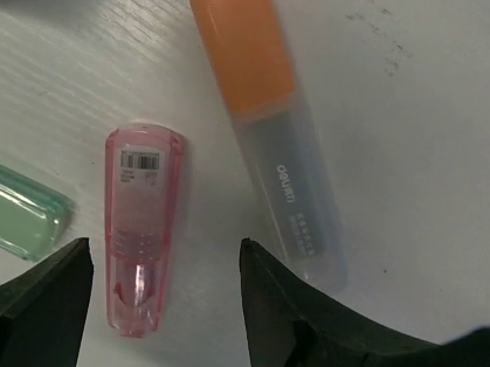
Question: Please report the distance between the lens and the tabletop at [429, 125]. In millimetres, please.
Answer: 161 mm

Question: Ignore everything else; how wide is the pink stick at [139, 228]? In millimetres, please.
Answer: 25 mm

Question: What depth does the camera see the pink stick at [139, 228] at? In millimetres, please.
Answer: 165 mm

